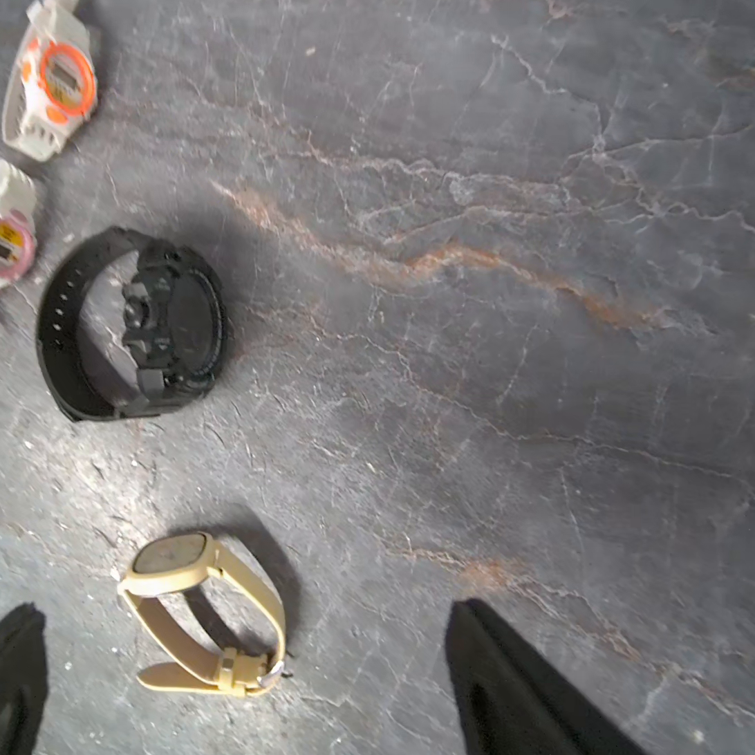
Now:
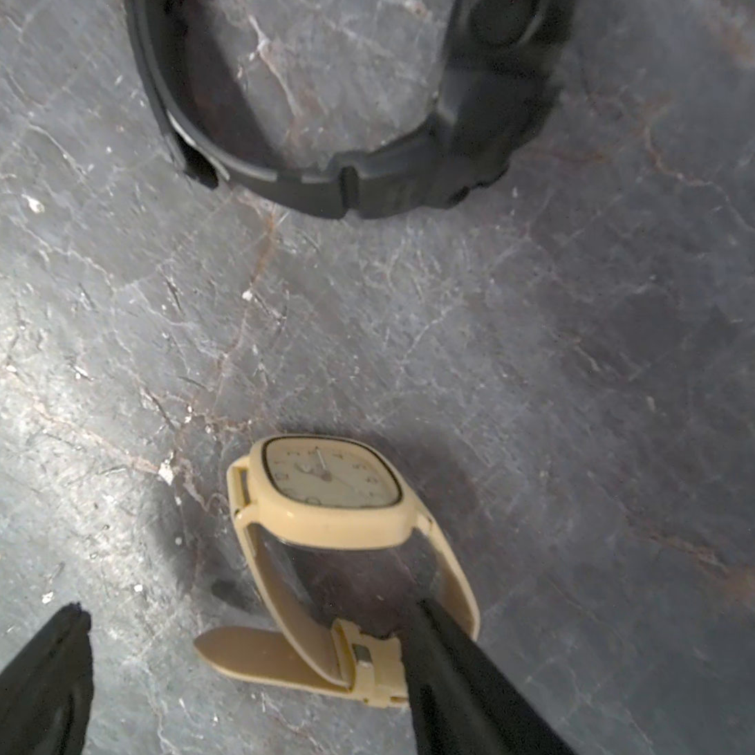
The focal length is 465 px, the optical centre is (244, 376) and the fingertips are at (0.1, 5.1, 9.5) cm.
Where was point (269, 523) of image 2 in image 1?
[131, 588]
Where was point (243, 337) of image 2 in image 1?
[138, 486]
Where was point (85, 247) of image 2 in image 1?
[54, 460]
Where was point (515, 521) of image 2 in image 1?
[314, 560]
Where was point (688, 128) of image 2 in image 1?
[334, 311]
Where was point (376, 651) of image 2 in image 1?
[239, 662]
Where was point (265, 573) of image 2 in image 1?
[153, 623]
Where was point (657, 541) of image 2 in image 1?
[408, 554]
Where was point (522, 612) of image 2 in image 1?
[339, 622]
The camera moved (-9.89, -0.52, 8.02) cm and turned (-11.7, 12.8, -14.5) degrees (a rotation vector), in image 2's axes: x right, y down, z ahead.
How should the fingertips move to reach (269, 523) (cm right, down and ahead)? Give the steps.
In image 1: (131, 588)
Lens distortion: small
With the camera's turn undone = (131, 588) rotated by (11.7, -12.8, 14.5) degrees = (-16, 448)
Parallax in x = -16 - 269 = -285 px
Pixels from centre = -16 - 244 = -260 px
Depth = (focal length * move right - pixels from centre * move ahead) / parallax = (465 * (-9.89) - (-260) * 8.02) / (-285) = (-4598.85 - (-2085.2)) / (-285) = -2513.65 / (-285) = 8.8 cm
Right of the camera ≈ 0.5 cm
Down from the camera ≈ 2.6 cm
Offset = (right, down, depth) - fingertips = (0.5, 2.6, 8.8) - (0.1, 5.1, 9.5) = (0.4, -2.5, -0.7) cm
Would the fingertips close on that exact spot? no
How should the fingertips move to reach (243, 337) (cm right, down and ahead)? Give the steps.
In image 1: (138, 486)
Lens distortion: small
With the camera's turn undone = (138, 486) rotated by (11.7, -12.8, 14.5) degrees = (11, 349)
Parallax in x = 11 - 243 = -232 px
Pixels from centre = 11 - 244 = -233 px
Depth = (focal length * move right - pixels from centre * move ahead) / parallax = (465 * (-9.89) - (-233) * 8.02) / (-232) = (-4598.85 - (-1868.66)) / (-232) = -2730.19 / (-232) = 11.8 cm
Right of the camera = (x - centre x) * depth / focal length = (243 - 244) * 11.8 / 465 = 0.0 cm
Down from the camera = (y - centre y) * depth / focal length = (337 - 376) * 11.8 / 465 = -1.0 cm
Offset = (right, down, depth) - fingertips = (0.0, -1.0, 11.8) - (0.1, 5.1, 9.5) = (-0.1, -6.1, 2.3) cm
Would the fingertips close on that exact spot? no
